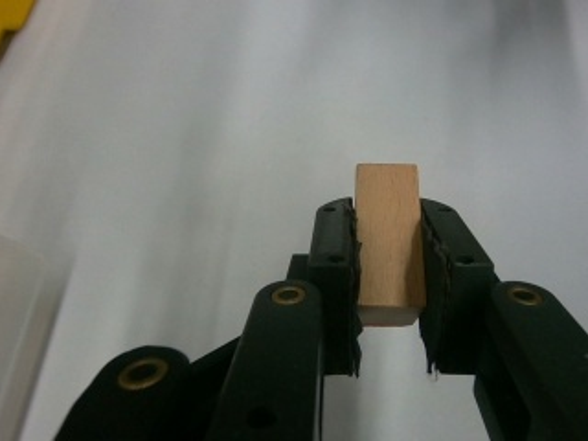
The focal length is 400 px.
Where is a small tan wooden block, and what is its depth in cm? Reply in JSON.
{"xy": [392, 293], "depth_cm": 8.6}
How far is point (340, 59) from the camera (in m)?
0.206
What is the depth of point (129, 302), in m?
0.161
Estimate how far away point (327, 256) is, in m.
0.077
